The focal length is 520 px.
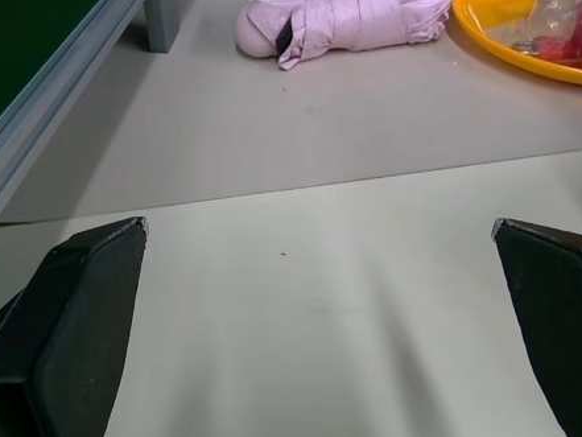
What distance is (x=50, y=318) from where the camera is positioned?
6.5 cm

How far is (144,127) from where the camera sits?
0.324 m

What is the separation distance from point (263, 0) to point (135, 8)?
8.9 cm

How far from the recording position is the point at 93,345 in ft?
0.239

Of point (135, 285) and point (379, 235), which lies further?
point (379, 235)

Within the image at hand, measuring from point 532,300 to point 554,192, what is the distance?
21.7 cm

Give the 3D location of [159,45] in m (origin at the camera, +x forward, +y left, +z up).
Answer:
(0.388, 0.100, 0.131)

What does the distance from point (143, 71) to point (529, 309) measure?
0.341 meters

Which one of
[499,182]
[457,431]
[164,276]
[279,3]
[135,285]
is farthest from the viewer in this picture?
[279,3]

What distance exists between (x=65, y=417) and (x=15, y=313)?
0.049 ft

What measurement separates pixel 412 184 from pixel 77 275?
23.5cm

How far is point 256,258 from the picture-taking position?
24.5cm

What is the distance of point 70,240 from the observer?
0.274 ft

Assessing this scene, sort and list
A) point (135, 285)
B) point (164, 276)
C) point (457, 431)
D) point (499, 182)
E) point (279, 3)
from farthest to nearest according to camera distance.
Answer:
point (279, 3), point (499, 182), point (164, 276), point (457, 431), point (135, 285)

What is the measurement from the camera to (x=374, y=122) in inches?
13.07

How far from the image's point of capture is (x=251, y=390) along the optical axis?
19.6 centimetres

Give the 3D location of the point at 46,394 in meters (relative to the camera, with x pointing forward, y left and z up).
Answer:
(0.060, 0.029, -0.021)

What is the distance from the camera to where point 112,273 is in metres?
0.082

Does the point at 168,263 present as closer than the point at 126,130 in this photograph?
Yes

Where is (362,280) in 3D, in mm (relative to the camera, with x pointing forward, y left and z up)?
(236, -32, -28)

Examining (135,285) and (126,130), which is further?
(126,130)

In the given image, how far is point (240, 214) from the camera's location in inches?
10.52

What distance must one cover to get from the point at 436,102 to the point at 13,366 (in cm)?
33.3
